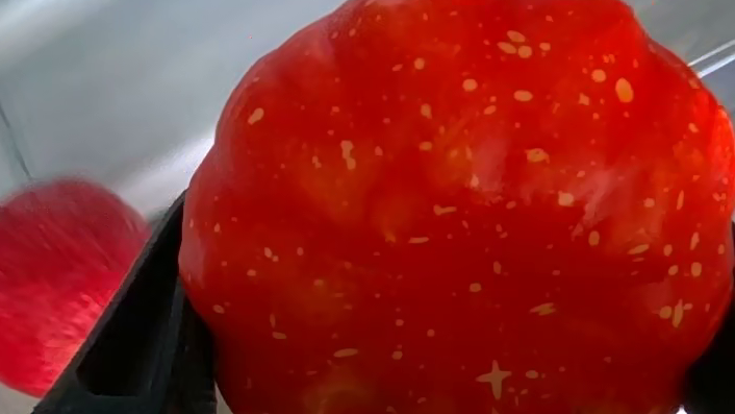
(1) How far away from the viewer does the spot at pixel 71,286 sit (centimetres)? Answer in JSON.
Solution: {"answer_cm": 24.1}
(2) How far away from the viewer does the spot at pixel 76,276 sit (centimetres)? Answer in JSON.
Solution: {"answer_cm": 24.3}
(3) How far away from the viewer does the spot at pixel 131,151 sit (centimetres)? Answer in JSON.
Solution: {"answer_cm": 30.9}
(4) How far away from the viewer does the spot at pixel 87,68 sit (centimetres)? Answer in JSON.
Solution: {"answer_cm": 30.3}
(5) How far away from the viewer does the spot at pixel 80,320 sit (centimetres)? Answer in JSON.
Solution: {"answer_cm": 23.5}
(6) How far away from the viewer does the spot at pixel 695,10 sit (centimetres)? Answer in JSON.
Solution: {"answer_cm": 31.0}
(7) Camera distance of the spot at pixel 198,104 (centimetres)? Answer in JSON.
Solution: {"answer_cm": 30.5}
